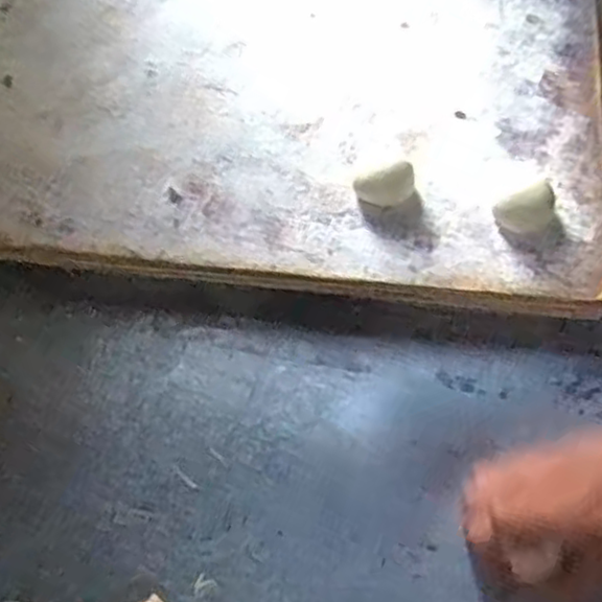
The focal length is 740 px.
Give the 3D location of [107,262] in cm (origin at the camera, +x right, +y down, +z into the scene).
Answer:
(-14.2, -2.8, 53.4)

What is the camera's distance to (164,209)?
541 mm

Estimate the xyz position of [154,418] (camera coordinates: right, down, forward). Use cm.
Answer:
(-10.0, 8.0, 49.4)

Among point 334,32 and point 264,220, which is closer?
point 264,220

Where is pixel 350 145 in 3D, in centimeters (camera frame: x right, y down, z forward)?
(3.7, -11.7, 57.1)

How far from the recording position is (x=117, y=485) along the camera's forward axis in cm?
47.9

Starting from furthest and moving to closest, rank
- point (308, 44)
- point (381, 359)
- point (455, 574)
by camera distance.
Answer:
point (308, 44), point (381, 359), point (455, 574)

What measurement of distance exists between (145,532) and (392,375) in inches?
7.75

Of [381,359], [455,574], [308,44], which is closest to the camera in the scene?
[455,574]

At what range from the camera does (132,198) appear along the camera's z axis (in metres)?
0.544

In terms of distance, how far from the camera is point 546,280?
0.512 metres

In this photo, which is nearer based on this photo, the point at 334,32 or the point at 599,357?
the point at 599,357

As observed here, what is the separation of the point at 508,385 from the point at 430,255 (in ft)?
0.340

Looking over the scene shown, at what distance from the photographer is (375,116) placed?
22.76 inches

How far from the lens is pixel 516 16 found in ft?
2.055

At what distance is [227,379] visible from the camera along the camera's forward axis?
1.669 ft

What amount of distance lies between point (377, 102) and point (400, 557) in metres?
0.338

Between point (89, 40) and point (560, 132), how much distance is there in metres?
0.387

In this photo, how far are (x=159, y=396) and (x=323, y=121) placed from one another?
0.247m

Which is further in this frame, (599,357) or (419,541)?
(599,357)

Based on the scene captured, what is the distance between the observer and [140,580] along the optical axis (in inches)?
17.78

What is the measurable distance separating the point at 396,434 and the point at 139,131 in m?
0.302

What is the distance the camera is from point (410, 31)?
2.040ft
